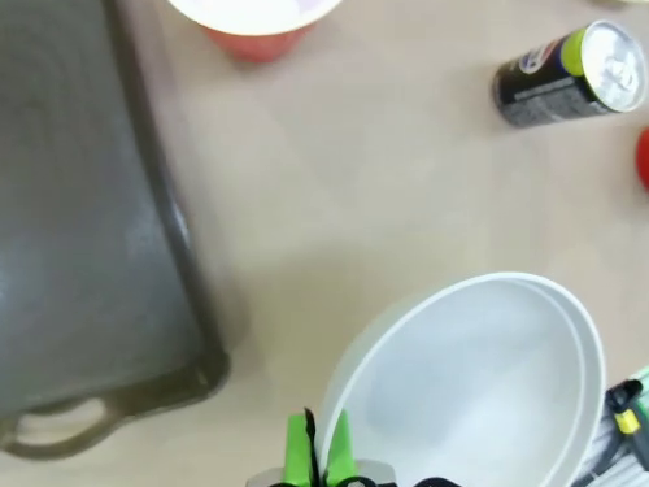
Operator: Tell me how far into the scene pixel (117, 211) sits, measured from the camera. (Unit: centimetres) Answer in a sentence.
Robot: The distance from the camera to pixel (117, 211) is 27.7 cm.
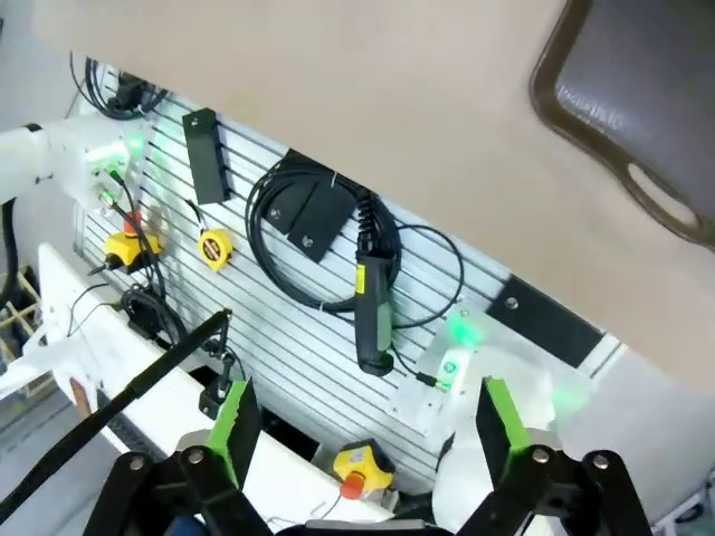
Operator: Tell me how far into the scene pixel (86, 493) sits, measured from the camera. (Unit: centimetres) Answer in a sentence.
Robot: The distance from the camera to pixel (86, 493) is 194.2 cm.
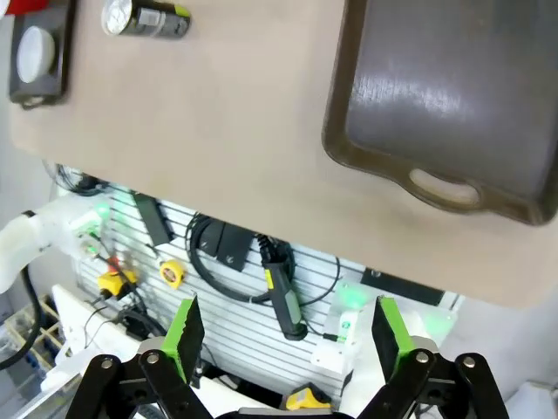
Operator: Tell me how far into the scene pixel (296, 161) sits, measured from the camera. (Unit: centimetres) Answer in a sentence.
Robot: The distance from the camera to pixel (296, 161) is 37.9 cm.
